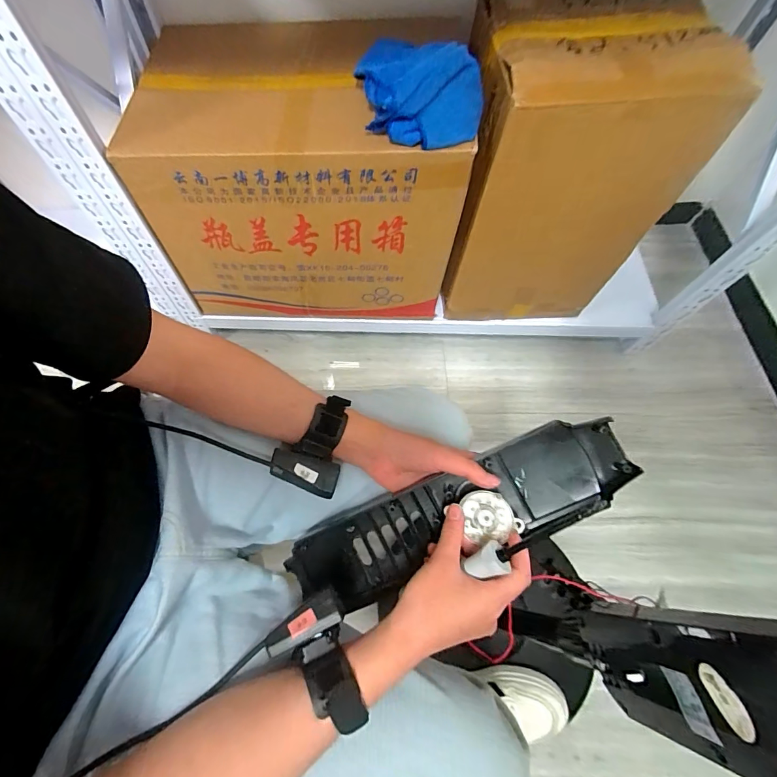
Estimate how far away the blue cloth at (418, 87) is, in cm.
62.9
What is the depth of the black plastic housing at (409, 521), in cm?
42.6
